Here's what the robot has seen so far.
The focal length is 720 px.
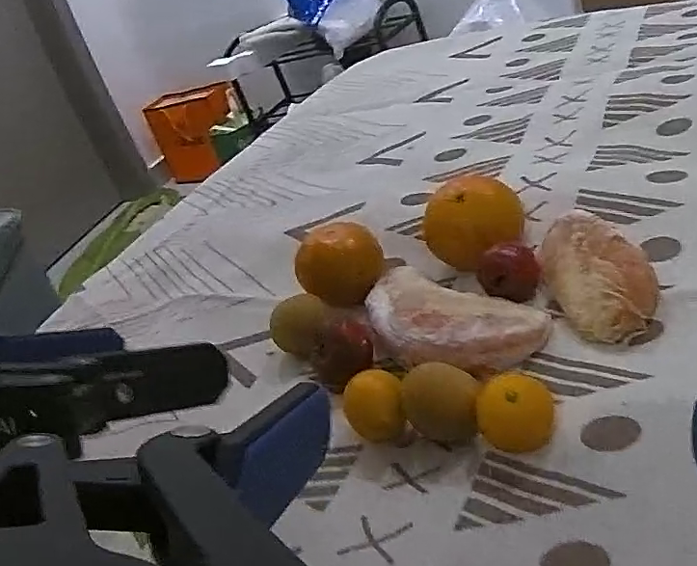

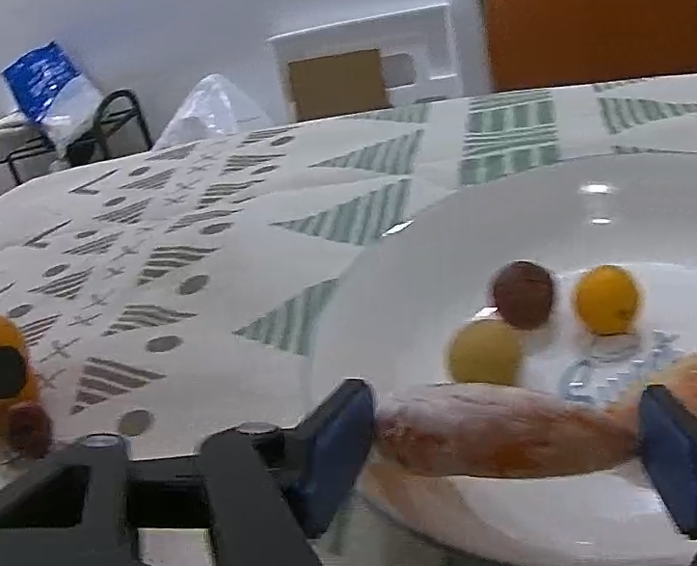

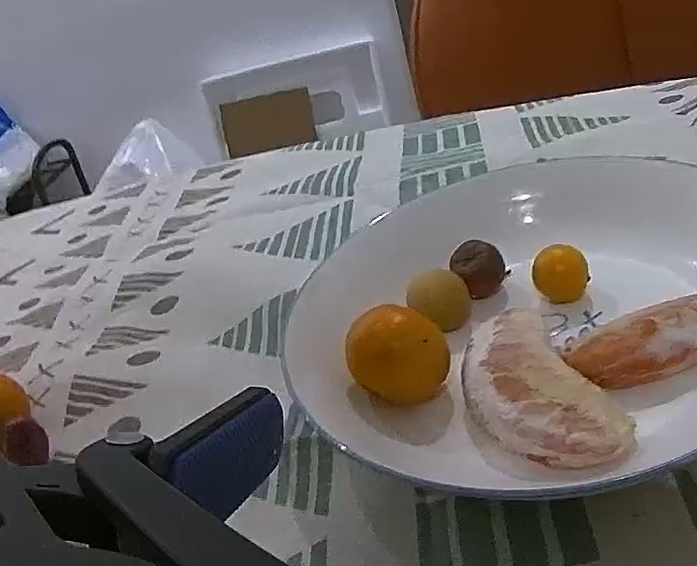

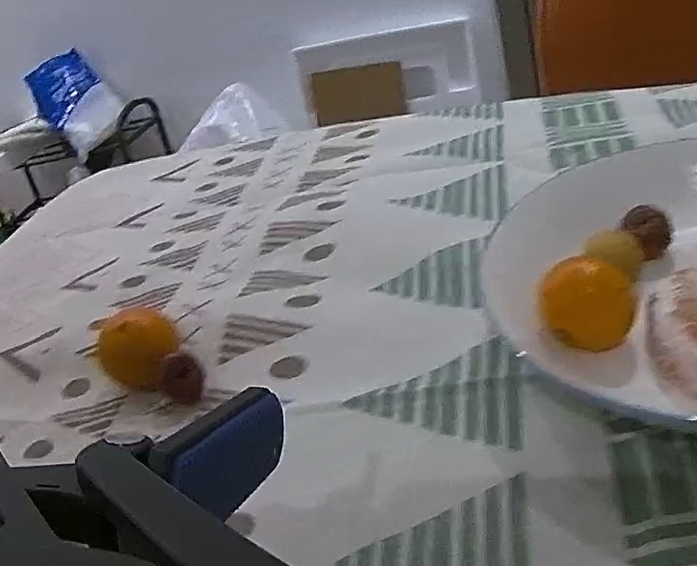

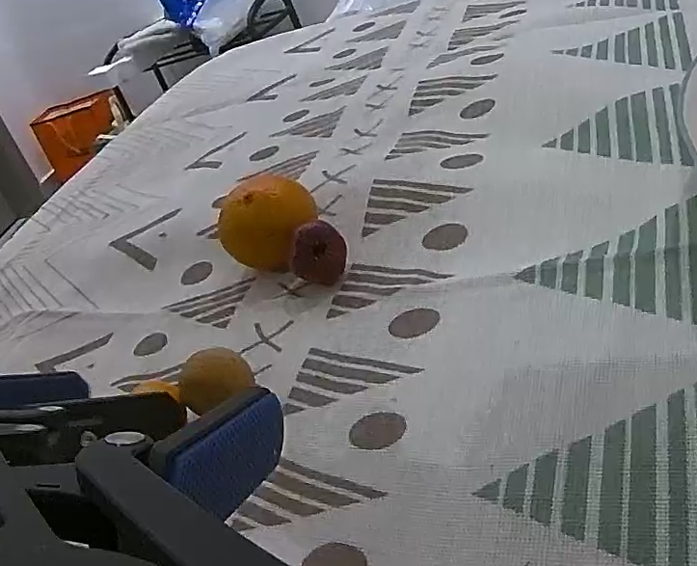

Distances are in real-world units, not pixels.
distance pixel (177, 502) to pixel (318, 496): 131 millimetres.
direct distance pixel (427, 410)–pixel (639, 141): 144 millimetres.
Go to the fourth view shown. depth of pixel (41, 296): 464 millimetres.
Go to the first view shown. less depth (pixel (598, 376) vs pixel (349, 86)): Pixel (598, 376).
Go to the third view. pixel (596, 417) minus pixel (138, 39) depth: -1539 millimetres.
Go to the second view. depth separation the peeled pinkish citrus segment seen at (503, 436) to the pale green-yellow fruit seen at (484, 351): 109 millimetres.
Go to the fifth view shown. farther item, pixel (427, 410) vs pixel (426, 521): Pixel (427, 410).
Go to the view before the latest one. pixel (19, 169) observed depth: 2114 millimetres.
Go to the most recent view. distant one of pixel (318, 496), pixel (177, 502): Pixel (318, 496).
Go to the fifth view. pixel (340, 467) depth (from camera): 209 millimetres.
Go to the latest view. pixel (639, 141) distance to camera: 268 millimetres.
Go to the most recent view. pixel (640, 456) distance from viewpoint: 169 millimetres.
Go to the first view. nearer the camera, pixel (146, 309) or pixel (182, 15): Pixel (146, 309).
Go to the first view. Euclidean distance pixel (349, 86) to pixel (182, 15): 2100 millimetres.
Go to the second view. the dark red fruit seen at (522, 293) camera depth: 256 millimetres.
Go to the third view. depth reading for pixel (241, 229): 450 millimetres.
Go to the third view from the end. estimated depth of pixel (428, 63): 673 millimetres.
